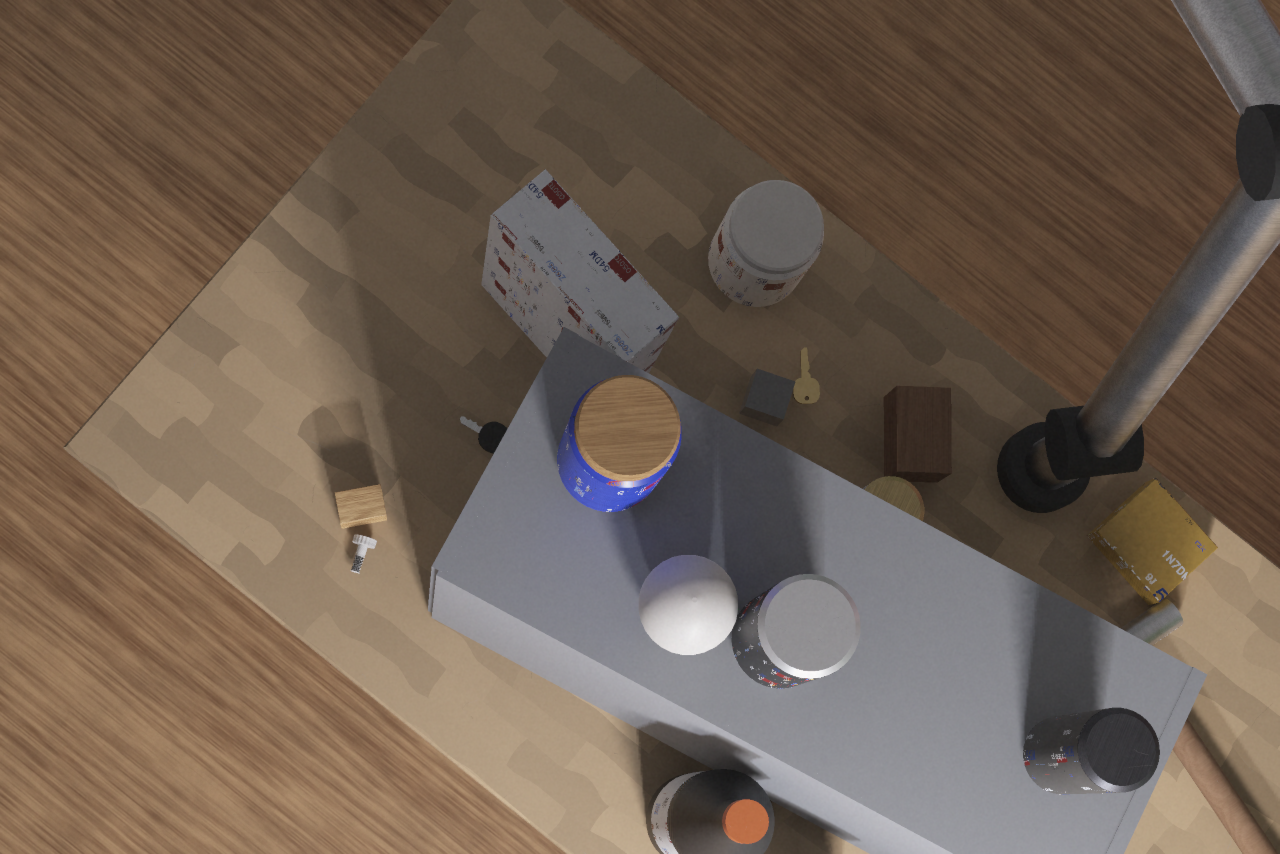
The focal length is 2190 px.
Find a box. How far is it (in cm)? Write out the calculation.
Position in the image: (1152, 541)
Endpoints: (1120, 505), (1184, 578)
Size in the image = √((1184 − 1120)² + (578 − 505)²) = 97 px
Physical size ≈ 8.1 cm
Depth = focal length × physical size ÷ size in the image = 2190 × 8.1 ÷ 97 = 182.9 cm
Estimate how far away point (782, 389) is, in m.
1.835
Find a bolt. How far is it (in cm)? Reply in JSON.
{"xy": [361, 550], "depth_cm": 179.6}
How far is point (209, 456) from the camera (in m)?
1.810
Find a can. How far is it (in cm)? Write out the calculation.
Position in the image: (796, 631)
Endpoints: (773, 586), (818, 677)
Size in the image = √((818 − 773)² + (677 − 586)²) = 102 px
Physical size ≈ 6.3 cm
Depth = focal length × physical size ÷ size in the image = 2190 × 6.3 ÷ 102 = 135.3 cm
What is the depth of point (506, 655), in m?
1.785
